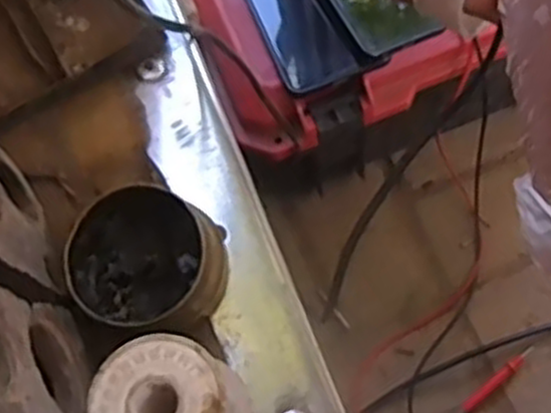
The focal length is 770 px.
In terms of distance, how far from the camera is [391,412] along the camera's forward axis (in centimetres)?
63.5

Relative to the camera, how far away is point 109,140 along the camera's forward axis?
1.321 feet

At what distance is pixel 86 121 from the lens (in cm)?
40.6

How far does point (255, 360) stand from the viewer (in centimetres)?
35.6

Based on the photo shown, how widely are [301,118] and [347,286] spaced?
18.2 centimetres

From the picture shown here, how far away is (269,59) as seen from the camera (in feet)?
1.861

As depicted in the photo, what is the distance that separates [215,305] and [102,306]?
0.050 metres

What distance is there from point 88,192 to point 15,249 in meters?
0.084

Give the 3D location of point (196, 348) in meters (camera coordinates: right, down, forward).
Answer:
(-0.031, 0.057, 0.308)

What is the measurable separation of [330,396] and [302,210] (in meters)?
0.361

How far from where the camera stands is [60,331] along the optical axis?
0.326m

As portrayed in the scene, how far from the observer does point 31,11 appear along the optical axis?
0.415m

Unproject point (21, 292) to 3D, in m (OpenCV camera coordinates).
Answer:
(-0.094, 0.033, 0.298)

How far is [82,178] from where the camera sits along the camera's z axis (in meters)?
0.397

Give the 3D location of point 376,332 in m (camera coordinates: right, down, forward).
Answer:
(0.091, 0.112, 0.670)

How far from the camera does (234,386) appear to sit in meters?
0.342
